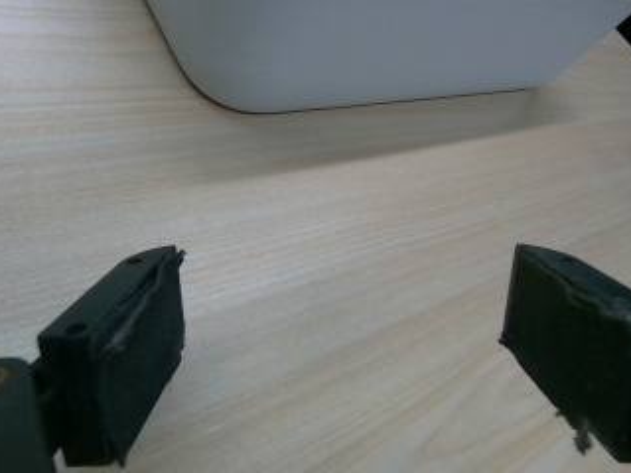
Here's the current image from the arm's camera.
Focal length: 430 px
1. I'd like to know which is nearer the camera: point 206,412 or point 332,272. Tell me briefly.
Point 206,412.
2. For this image, is point 261,312 less than 10cm away from the camera?
No
3. Check which of point 178,440 and point 282,24 is farther from the camera. Tell me briefly.
Point 282,24 is further away.
4. From this vantage point, how far off is point 350,324? In cm, please. Tell me briefly.
It's about 15.6cm away.
5. Estimate the camera's range to point 257,286. In cm, please. Tell me briefly.
I'd estimate 14.7cm.
